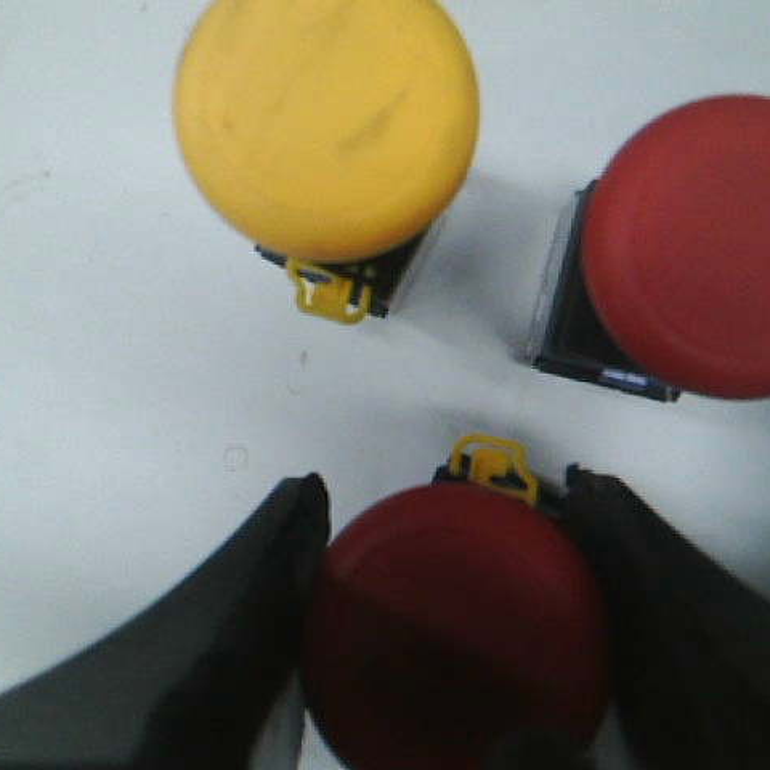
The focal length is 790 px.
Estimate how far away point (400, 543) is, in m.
0.095
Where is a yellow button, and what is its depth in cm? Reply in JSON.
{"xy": [326, 121], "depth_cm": 9.7}
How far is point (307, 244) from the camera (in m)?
0.099
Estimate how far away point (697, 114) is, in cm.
9.9
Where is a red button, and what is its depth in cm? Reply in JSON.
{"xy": [457, 616], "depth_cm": 9.2}
